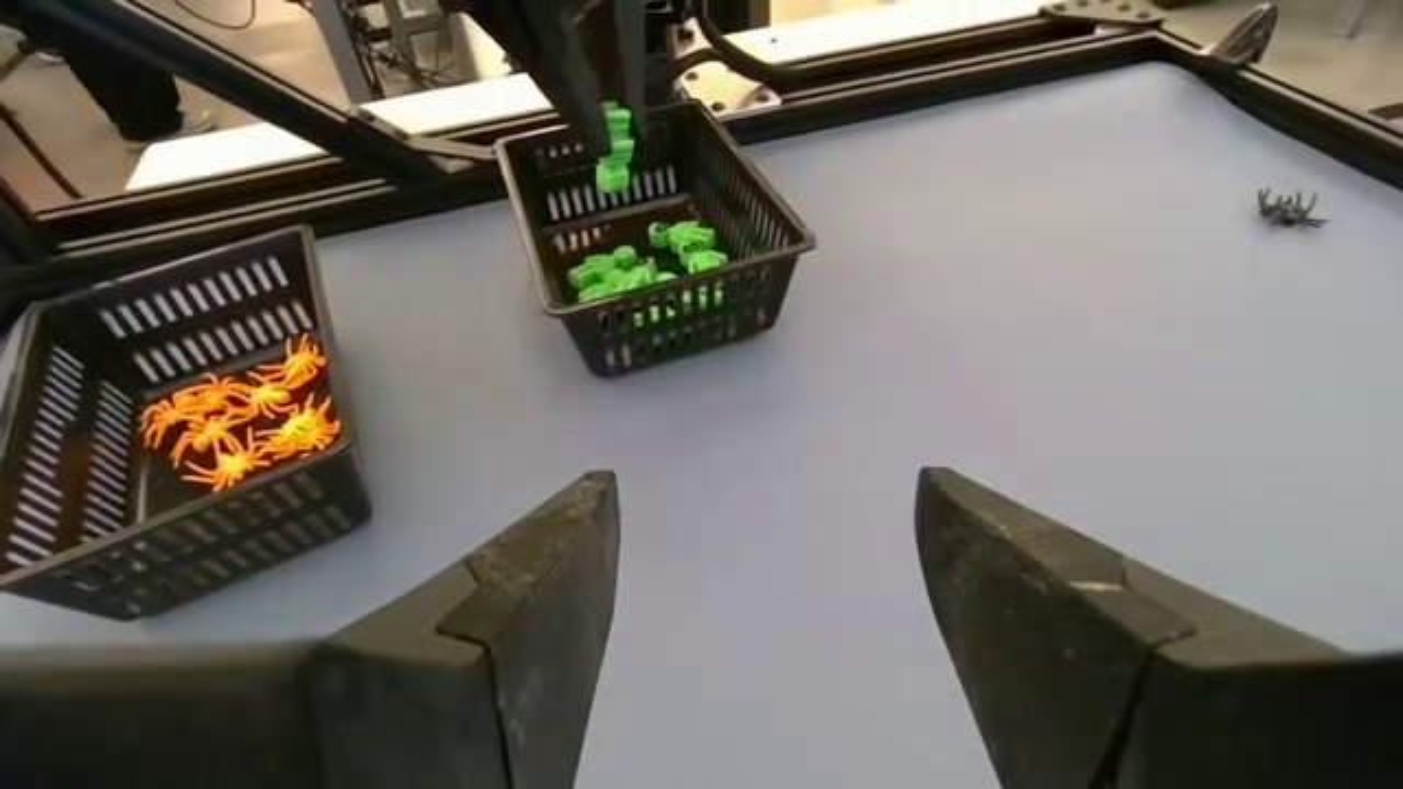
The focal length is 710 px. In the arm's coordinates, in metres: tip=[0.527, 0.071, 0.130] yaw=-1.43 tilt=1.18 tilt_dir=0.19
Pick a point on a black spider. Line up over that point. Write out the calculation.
Black spider: at (1283, 211)
Spot straight below the gripper: below the picture
Offset right in the picture ≈ 0.280 m
Offset up in the picture ≈ 0.263 m
Picture right, in the arm's axes = (cos(yaw), sin(yaw)) = (cos(-1.43), sin(-1.43)) = (0.140, -0.990)
Picture up, in the arm's axes = (-sin(yaw), cos(yaw)) = (0.990, 0.140)
Move = offset right · picture right + offset up · picture up = 0.280 · (0.140, -0.990) + 0.263 · (0.990, 0.140) = (0.300, -0.240) m
Target = tip + move = (0.527, 0.071) + (0.300, -0.240) = (0.827, -0.169) m
Distance to move = √(0.300² + (-0.240)²) = 0.384 m
Already lined up (within 0.02 m)? 0.384 ≥ 0.02, so no
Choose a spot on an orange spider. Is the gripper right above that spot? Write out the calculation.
Orange spider: at (231, 459)
Spot straight below the gripper: below the picture
Offset right in the picture ≈ -0.215 m
Offset up in the picture ≈ 0.123 m
Picture right, in the arm's axes = (cos(yaw), sin(yaw)) = (cos(-1.43), sin(-1.43)) = (0.140, -0.990)
Picture up, in the arm's axes = (-sin(yaw), cos(yaw)) = (0.990, 0.140)
Move = offset right · picture right + offset up · picture up = -0.215 · (0.140, -0.990) + 0.123 · (0.990, 0.140) = (0.092, 0.230) m
Target = tip + move = (0.527, 0.071) + (0.092, 0.230) = (0.619, 0.301) m
Distance to move = √(0.092² + 0.230²) = 0.248 m
Lined up (within 0.02 m)? 0.248 ≥ 0.02, so no
